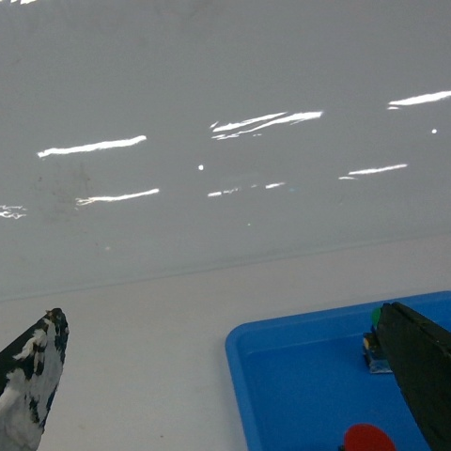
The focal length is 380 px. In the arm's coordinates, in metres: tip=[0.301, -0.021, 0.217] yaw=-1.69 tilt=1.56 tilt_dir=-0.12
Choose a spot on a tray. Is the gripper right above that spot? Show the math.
Tray: pixel (238, 350)
Going straight down, the gripper lands: below the picture
Gap right in the picture ≈ 0.016 m
Gap up in the picture ≈ 0.237 m
Picture right, in the arm's axes = (cos(yaw), sin(yaw)) = (cos(-1.69), sin(-1.69)) = (-0.119, -0.993)
Picture up, in the arm's axes = (-sin(yaw), cos(yaw)) = (0.993, -0.119)
Move = gap right × picture right + gap up × picture up = 0.016 × (-0.119, -0.993) + 0.237 × (0.993, -0.119) = (0.233, -0.044) m
Target = tip + move = (0.301, -0.021) + (0.233, -0.044) = (0.534, -0.065) m
Length of the move = √(0.233² + (-0.044)²) = 0.237 m
Lined up (within 0.02 m)? 0.237 ≥ 0.02, so no
